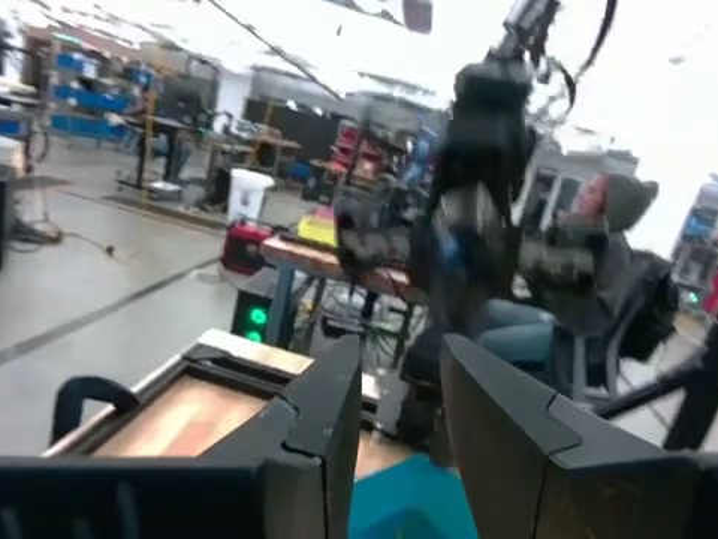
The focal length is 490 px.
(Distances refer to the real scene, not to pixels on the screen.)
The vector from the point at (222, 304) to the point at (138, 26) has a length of three hundred sixty-one centimetres.
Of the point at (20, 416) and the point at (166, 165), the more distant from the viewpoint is the point at (166, 165).
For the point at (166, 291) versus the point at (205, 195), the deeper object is the point at (205, 195).
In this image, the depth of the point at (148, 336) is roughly two hundred seventy centimetres.
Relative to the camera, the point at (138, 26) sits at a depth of five hundred twelve centimetres.
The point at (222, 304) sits three hundred thirty-six centimetres from the camera.
